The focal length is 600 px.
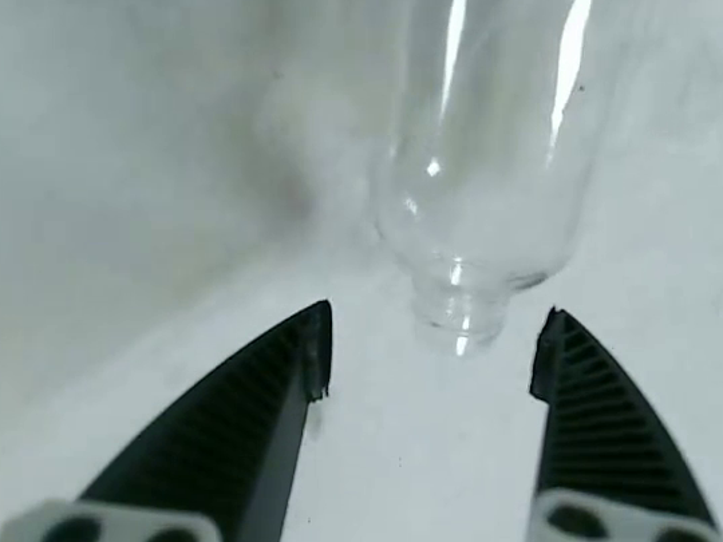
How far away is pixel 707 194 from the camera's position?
0.179 m

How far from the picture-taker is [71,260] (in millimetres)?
152

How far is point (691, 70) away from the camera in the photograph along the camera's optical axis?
15.8 centimetres

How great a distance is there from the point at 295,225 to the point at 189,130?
0.035 metres

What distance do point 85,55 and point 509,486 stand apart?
18.7 centimetres

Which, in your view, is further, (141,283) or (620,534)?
(141,283)

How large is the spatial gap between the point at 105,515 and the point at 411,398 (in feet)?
0.404

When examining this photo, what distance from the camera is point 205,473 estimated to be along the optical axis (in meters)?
0.090

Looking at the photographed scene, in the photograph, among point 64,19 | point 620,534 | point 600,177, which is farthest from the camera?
point 600,177

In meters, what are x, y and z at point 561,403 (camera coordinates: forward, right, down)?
(0.103, 0.034, 0.023)

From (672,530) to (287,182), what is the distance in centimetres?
11.2

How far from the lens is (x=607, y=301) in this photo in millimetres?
189

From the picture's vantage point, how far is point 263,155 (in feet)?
0.490

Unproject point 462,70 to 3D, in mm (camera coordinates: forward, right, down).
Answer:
(148, 25, -50)

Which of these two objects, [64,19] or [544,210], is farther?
[544,210]

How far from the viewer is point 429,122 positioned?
15.3 centimetres

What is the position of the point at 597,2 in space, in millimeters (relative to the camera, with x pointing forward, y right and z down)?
(146, 58, -66)

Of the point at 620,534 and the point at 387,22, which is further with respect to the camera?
the point at 387,22

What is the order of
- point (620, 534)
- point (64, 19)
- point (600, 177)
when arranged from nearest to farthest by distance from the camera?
point (620, 534) < point (64, 19) < point (600, 177)

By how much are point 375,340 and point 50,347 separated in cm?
8.8

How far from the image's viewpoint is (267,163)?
0.151m

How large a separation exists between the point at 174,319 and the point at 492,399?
0.334 ft

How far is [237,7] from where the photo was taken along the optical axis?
0.440ft
